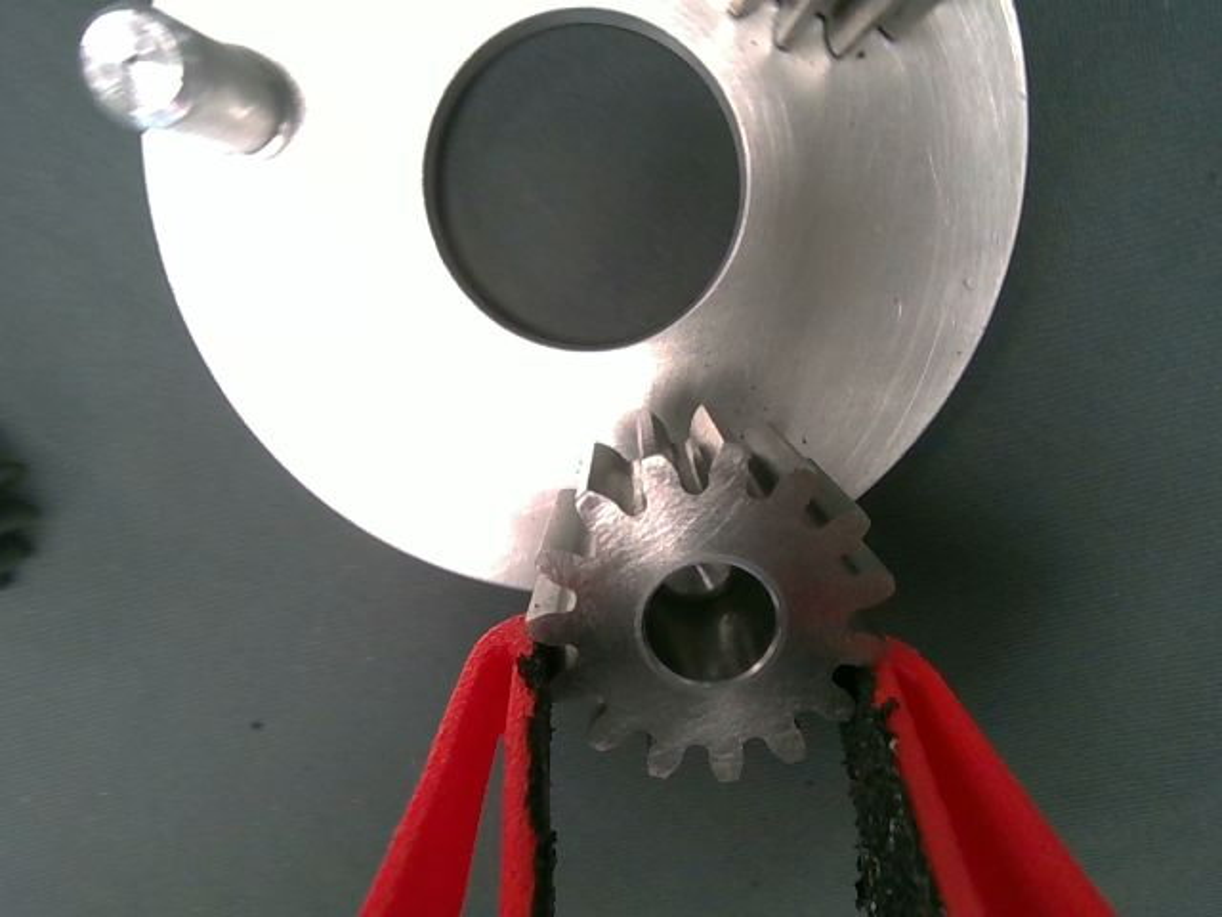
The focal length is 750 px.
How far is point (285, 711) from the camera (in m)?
0.146
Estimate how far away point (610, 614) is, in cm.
8.3
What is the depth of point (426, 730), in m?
0.147
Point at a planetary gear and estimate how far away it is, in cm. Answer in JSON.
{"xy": [716, 614], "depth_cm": 9.2}
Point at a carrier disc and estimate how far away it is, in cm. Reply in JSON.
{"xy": [898, 285], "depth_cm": 11.0}
